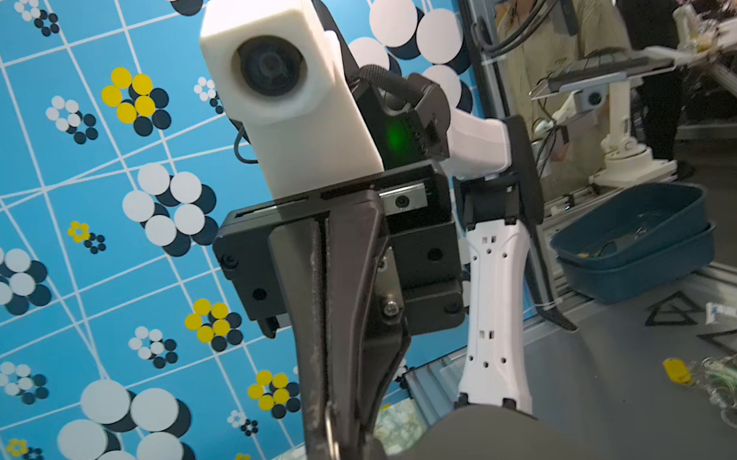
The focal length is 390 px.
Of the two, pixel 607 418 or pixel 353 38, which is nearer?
pixel 607 418

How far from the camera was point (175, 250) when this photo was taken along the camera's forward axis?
0.608 metres

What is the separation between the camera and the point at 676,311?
25.85 inches

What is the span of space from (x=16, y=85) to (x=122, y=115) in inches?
5.55

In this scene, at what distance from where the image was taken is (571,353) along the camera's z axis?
0.649 metres

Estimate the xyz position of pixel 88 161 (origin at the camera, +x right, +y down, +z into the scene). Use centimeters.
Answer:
(-42.1, -9.7, 55.5)

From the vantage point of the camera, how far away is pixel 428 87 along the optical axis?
0.270 m

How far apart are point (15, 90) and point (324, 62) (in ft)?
2.108

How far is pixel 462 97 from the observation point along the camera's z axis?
66.6 cm

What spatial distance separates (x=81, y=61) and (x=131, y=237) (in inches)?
9.68

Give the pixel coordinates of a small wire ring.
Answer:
[332, 444]

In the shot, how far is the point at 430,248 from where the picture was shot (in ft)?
0.550

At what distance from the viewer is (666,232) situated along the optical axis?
0.687 metres

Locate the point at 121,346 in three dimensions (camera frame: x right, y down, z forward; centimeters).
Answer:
(-41.0, 18.0, 61.6)

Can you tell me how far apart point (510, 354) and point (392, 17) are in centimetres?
49.2

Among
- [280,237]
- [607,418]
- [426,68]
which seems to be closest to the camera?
[280,237]

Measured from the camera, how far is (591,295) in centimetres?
75.2

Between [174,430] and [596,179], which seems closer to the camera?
[174,430]
